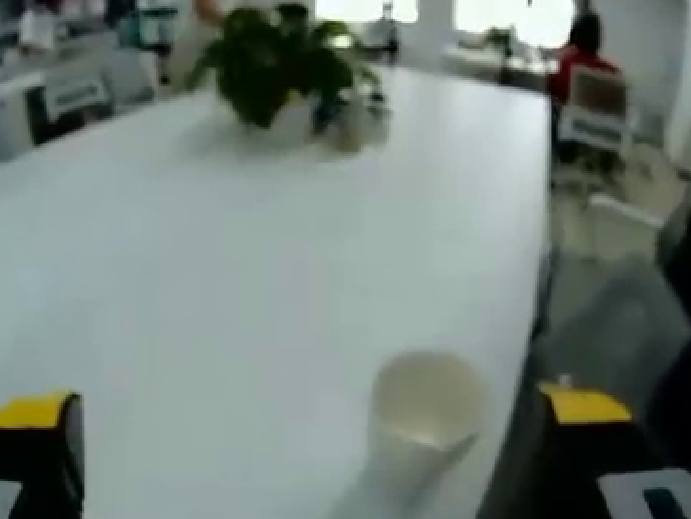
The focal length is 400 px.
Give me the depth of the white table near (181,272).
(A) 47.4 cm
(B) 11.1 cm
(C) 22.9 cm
A
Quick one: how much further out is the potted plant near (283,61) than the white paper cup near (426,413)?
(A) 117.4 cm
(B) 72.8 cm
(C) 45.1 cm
C
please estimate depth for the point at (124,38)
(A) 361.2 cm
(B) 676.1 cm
A
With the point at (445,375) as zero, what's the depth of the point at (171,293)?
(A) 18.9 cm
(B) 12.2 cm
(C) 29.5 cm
A
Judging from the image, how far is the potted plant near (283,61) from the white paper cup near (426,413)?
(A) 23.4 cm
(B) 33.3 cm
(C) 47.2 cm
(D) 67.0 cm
D
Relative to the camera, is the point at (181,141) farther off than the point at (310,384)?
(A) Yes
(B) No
A
